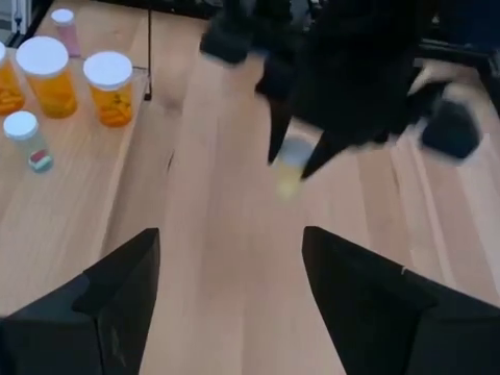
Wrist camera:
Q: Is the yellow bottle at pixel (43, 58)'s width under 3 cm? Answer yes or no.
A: No.
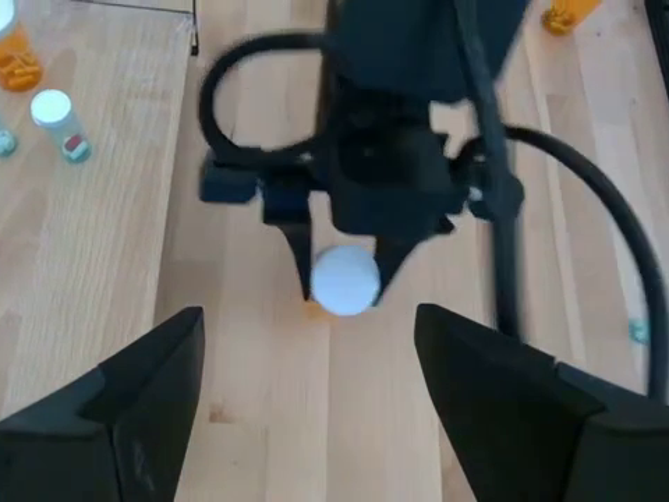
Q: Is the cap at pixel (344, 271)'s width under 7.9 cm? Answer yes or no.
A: Yes.
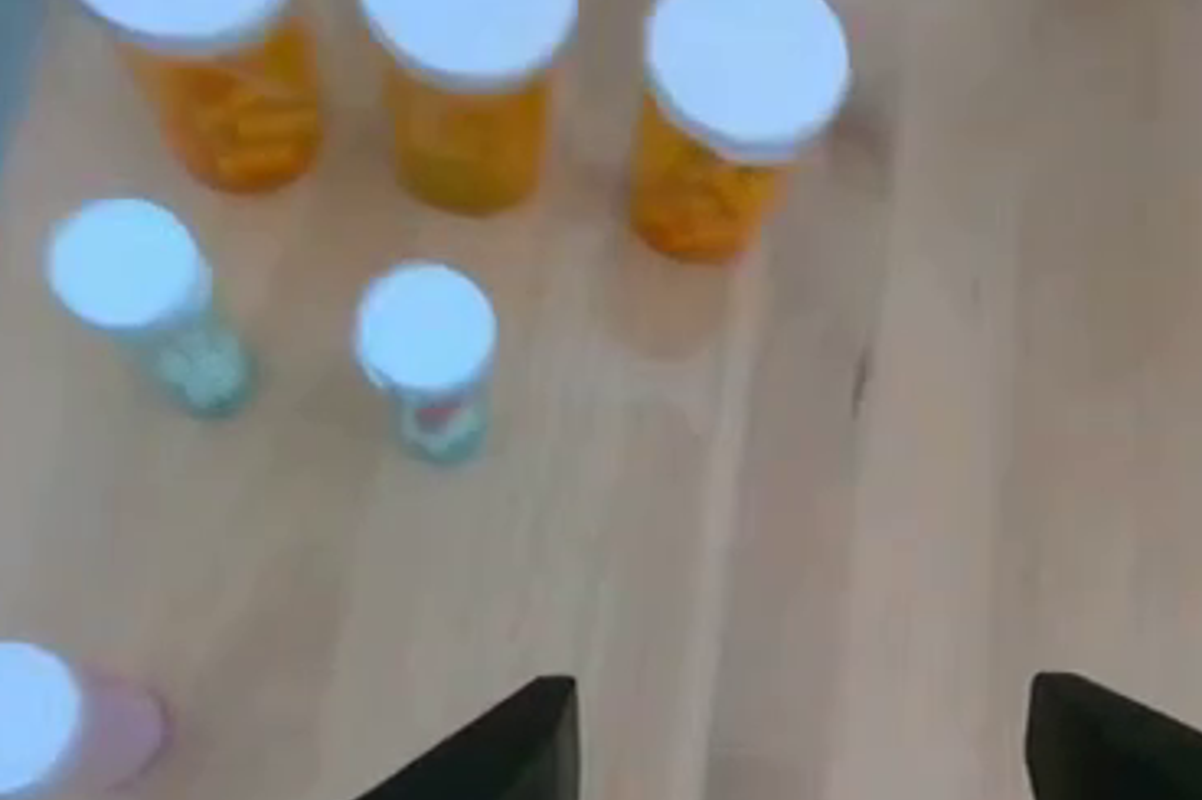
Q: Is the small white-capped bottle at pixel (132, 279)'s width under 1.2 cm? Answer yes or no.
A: No.
